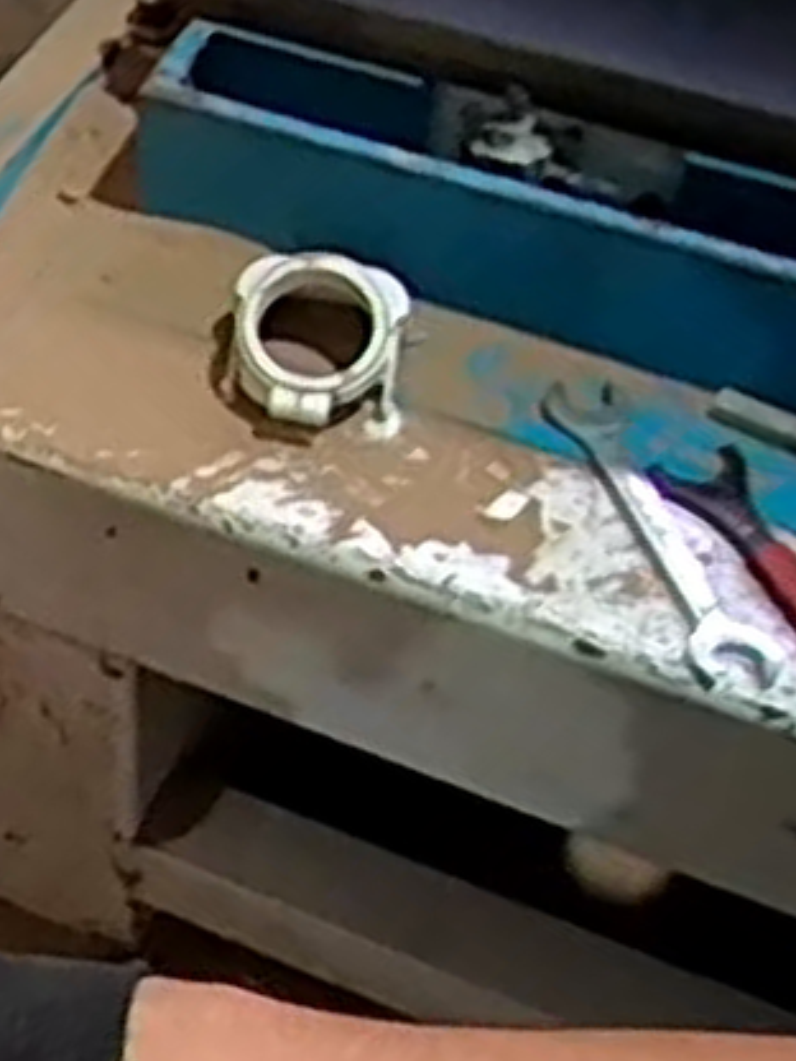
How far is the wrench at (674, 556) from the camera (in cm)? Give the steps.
Edges: (560, 383), (759, 686)
Real span parallel to the image plane ≈ 24.5 cm
Span in the image = √((759 - 560)² + (686 - 383)²) = 363 px
Focal length ≈ 1760 px
Depth = focal length · real span / span in the image = 1760 · 24.5 / 363 = 118.8 cm
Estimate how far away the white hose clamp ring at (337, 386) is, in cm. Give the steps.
Edges: (320, 251), (320, 428)
Real span parallel to the image plane ≈ 12.5 cm
Span in the image = 428 - 251 = 177 px
Depth = focal length · real span / span in the image = 1760 · 12.5 / 177 = 124.3 cm
